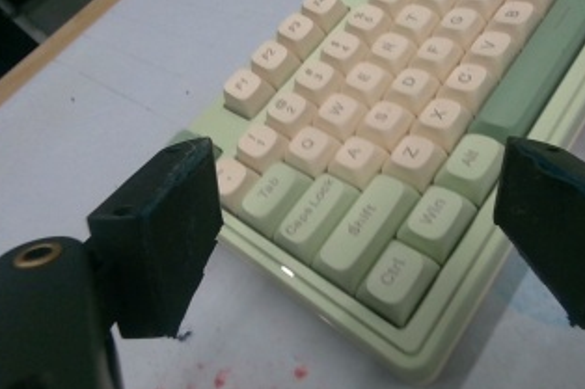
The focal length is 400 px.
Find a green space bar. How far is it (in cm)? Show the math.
Position in the image: (516, 101)
Opposite edges: (531, 36), (570, 62)
Size in the image = sqrt((570 - 531)**2 + (62 - 36)**2) = 47 px
Actual size ~ 1.7 cm
Distance = focal length * actual size / size in the image = 400 * 1.7 / 47 = 14.5 cm
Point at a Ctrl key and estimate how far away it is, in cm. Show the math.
Position in the image: (401, 276)
Opposite edges: (378, 312), (416, 252)
Size in the image = sqrt((416 - 378)**2 + (312 - 252)**2) = 71 px
Actual size ~ 2.1 cm
Distance = focal length * actual size / size in the image = 400 * 2.1 / 71 = 11.8 cm
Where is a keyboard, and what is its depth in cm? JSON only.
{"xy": [425, 62], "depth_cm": 16.1}
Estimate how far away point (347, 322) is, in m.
0.126
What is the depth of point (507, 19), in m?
0.160
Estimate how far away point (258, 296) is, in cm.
16.4
